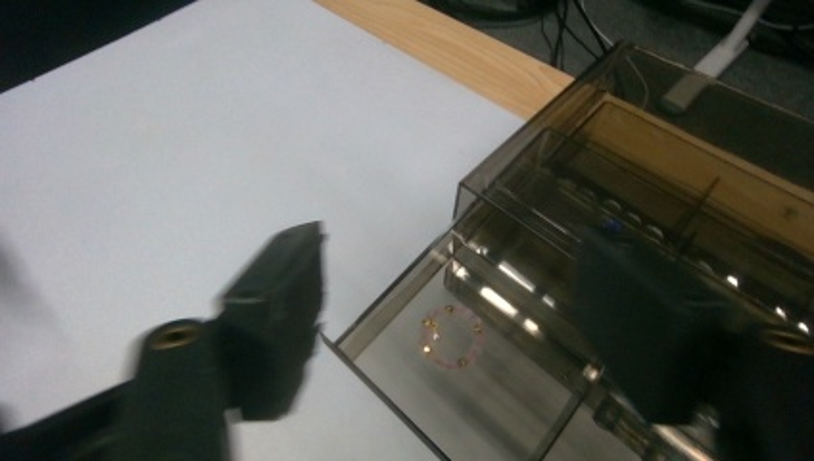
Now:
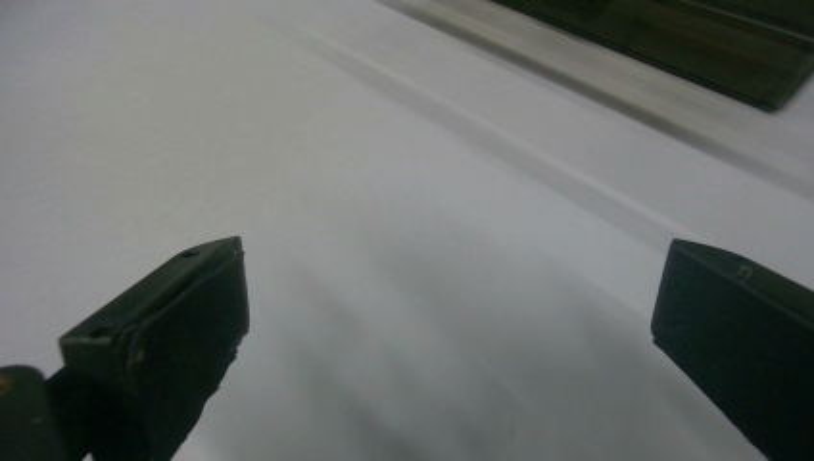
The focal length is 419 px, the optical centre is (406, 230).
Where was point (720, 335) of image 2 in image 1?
on the gripper
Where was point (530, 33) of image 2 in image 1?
[580, 435]
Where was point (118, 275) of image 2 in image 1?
out of view
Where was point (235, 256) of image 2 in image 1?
on the gripper
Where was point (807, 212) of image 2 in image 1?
out of view
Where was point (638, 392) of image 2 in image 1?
out of view
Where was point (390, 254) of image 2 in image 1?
out of view
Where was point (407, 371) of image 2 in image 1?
out of view
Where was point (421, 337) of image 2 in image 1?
out of view
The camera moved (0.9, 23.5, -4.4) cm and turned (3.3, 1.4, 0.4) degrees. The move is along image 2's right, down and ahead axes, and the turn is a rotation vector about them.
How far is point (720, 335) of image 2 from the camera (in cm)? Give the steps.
Same point in image 1: it moves with the camera, so can't triangulate
Depth by eye ≈ 7.4 cm
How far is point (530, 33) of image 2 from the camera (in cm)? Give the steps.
Same point in image 1: (580, 435)
Lens distortion: small
Corrected for the turn = (580, 435) rotated by (-3.3, -1.4, -0.4) degrees = (575, 462)
Disparity in y = 462 − 33 = 429 px
Pixels from centre = 462 − 230 = 232 px
Depth = (focal length × move down − pixels from centre × move ahead) ÷ disparity = (419 × 23.5 − 232 × (-4.4)) ÷ 429 = (9846.5 − (-1020.8)) ÷ 429 = 10867.3 ÷ 429 = 25.3 cm
